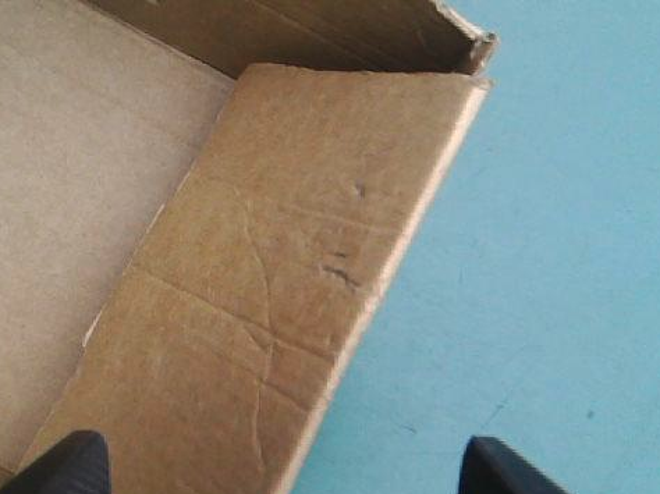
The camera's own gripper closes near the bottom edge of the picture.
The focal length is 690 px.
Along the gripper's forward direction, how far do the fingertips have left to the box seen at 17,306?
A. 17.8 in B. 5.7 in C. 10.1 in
B.
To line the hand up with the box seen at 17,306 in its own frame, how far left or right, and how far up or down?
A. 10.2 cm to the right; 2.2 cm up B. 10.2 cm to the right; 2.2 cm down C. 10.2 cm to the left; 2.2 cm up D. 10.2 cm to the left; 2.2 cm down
D.
